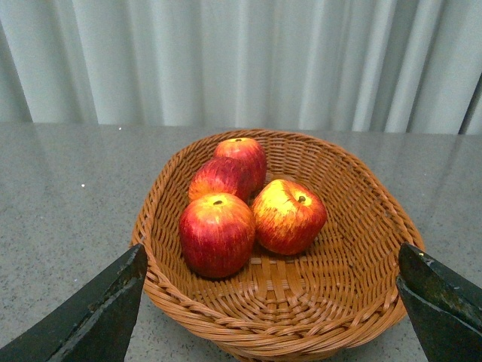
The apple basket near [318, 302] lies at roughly 24 centimeters from the camera.
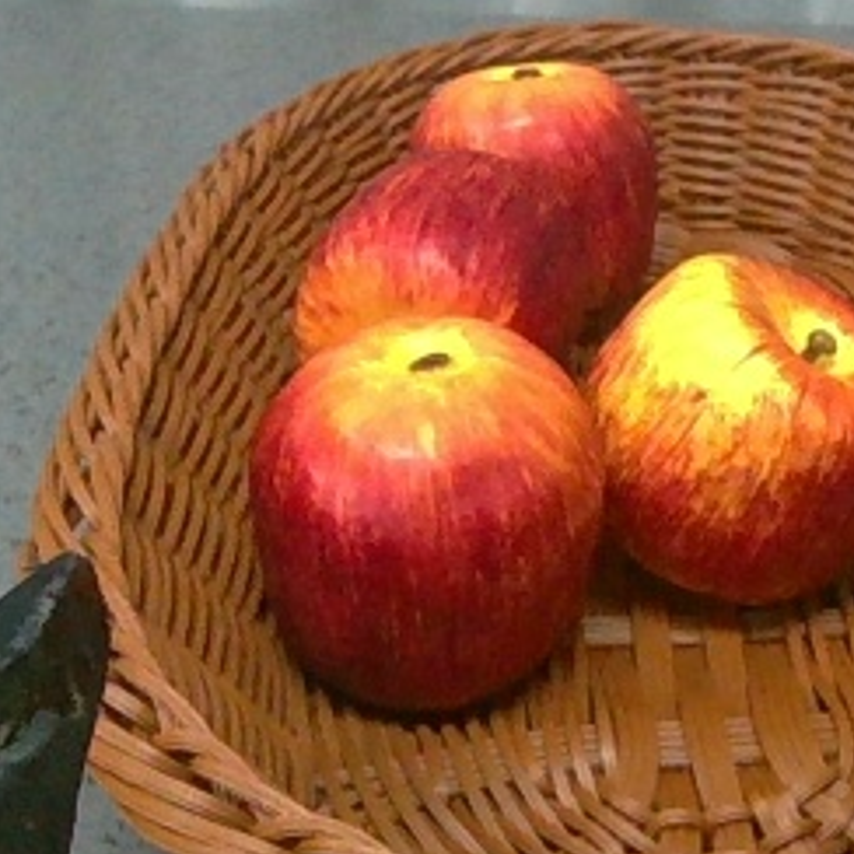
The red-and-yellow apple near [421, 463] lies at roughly 24 centimeters from the camera.
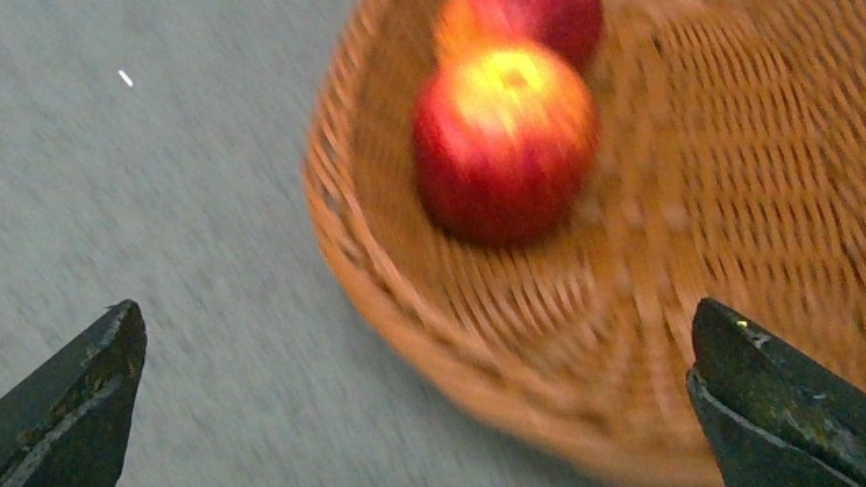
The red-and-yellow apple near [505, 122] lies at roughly 21 centimeters from the camera.
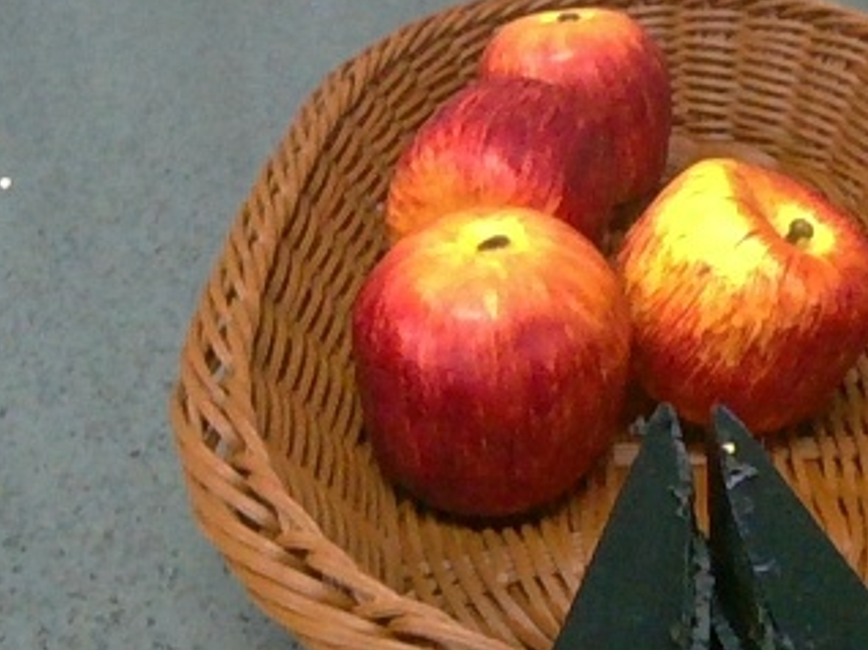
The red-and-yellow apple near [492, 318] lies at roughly 24 centimeters from the camera.
